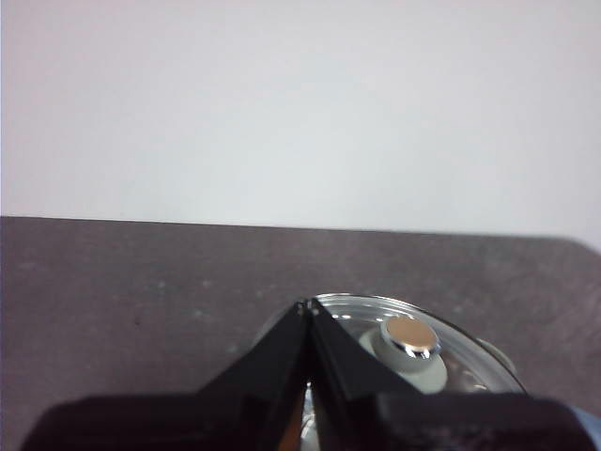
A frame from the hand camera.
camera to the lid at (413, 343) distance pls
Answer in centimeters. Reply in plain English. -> I'd say 31.0 centimetres.
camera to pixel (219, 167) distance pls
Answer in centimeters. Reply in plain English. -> I'd say 77.7 centimetres.
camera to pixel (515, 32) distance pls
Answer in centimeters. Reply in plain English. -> I'd say 81.3 centimetres.
